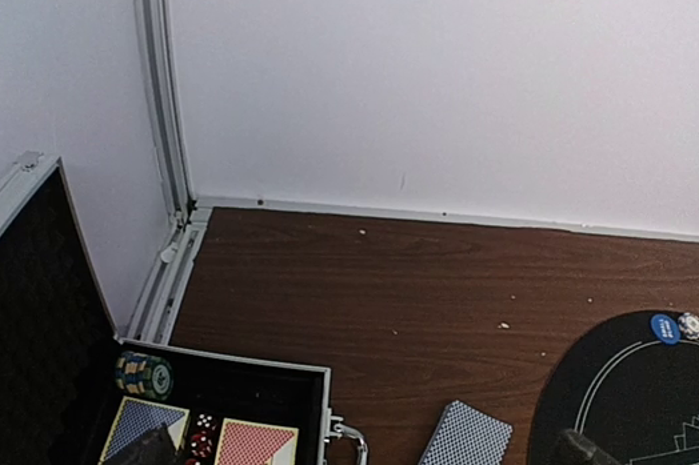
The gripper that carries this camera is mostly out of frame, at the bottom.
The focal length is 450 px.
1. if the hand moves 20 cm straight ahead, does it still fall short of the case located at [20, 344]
no
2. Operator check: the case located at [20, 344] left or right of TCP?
left
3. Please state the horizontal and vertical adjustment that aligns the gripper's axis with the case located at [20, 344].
left: 22.8 cm / down: 8.1 cm
